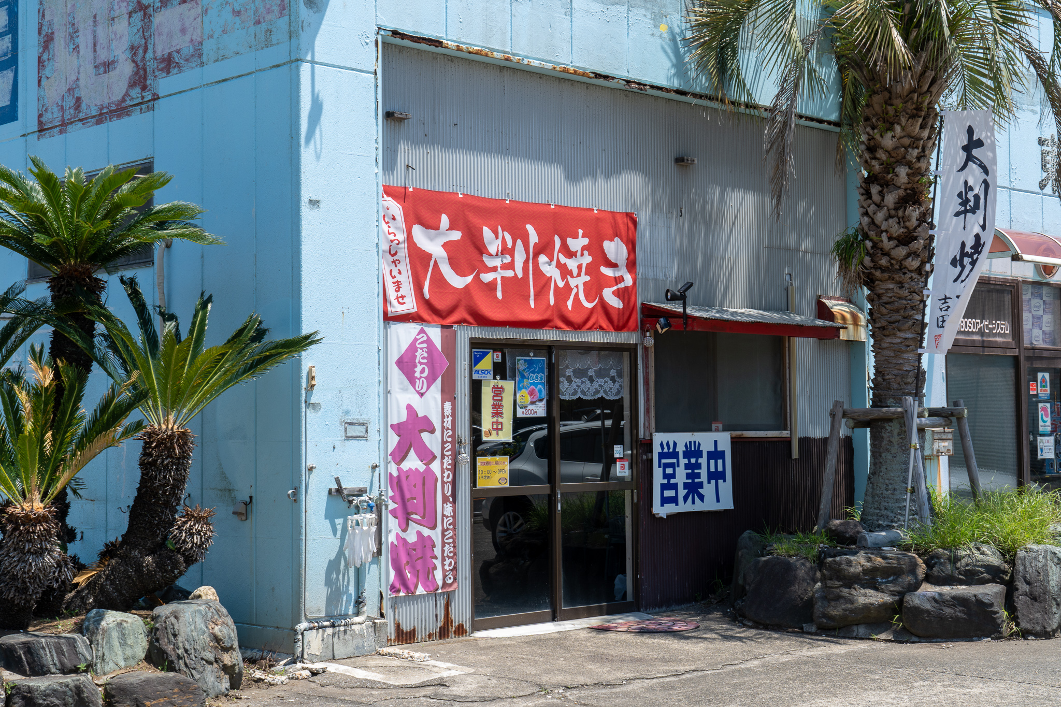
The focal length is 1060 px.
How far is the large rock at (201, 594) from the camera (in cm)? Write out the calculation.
Edge pixels: (188, 597), (218, 599)
Physical span ~ 21.9 cm
Apparent span = sqrt((218 - 188)**2 + (599 - 597)**2) = 30 px
Distance = focal length * physical span / apparent span = 1060 * 21.9 / 30 = 773.8 cm
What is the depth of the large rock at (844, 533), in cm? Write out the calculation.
Edge pixels: (825, 530), (863, 531)
Physical span ~ 34.9 cm
Apparent span = sqrt((863 - 825)**2 + (531 - 530)**2) = 38 px
Distance = focal length * physical span / apparent span = 1060 * 34.9 / 38 = 973.5 cm
